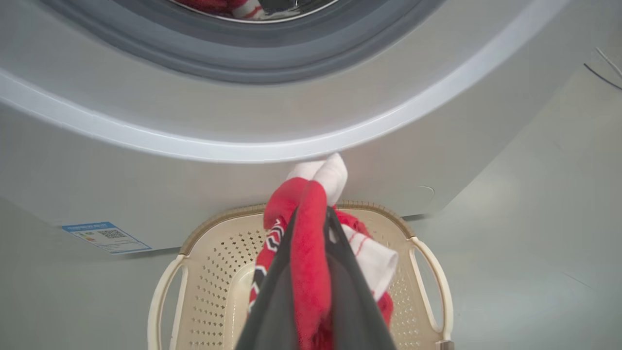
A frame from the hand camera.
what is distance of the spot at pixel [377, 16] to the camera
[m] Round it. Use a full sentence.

The distance from the camera to the spot at pixel [377, 16] is 0.15 m.

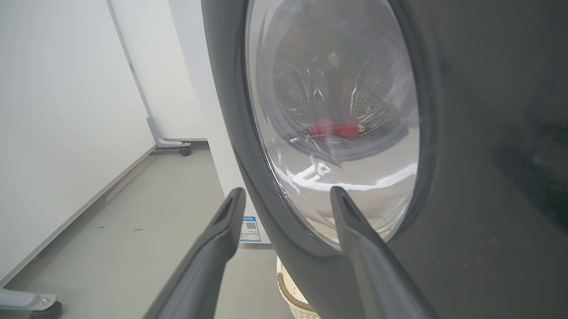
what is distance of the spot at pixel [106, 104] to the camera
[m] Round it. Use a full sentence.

The distance from the camera to the spot at pixel [106, 104] is 0.85 m.

